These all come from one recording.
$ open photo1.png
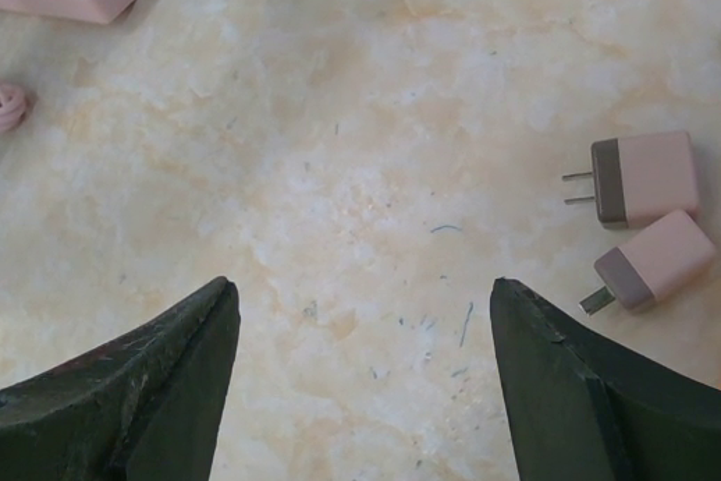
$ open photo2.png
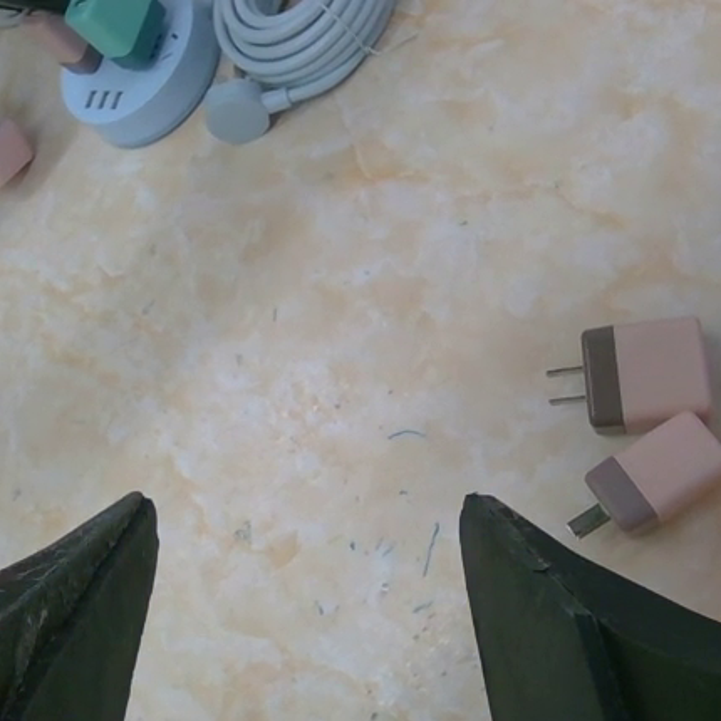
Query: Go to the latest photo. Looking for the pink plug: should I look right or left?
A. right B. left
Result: A
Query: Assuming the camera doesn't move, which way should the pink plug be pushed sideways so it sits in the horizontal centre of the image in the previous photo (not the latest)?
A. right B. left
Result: B
